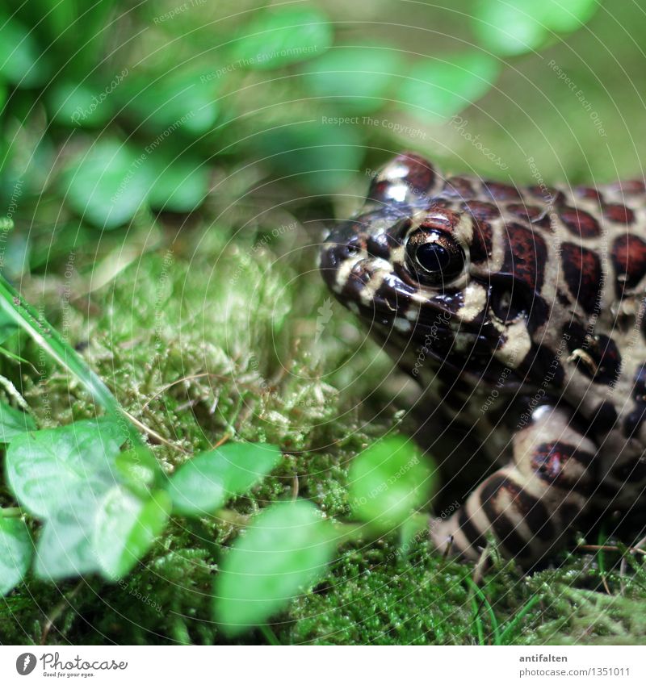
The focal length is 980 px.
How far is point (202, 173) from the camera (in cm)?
16.8
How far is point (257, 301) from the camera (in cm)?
16.4
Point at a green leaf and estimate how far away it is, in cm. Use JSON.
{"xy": [271, 564], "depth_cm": 11.9}
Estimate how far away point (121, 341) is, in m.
0.15
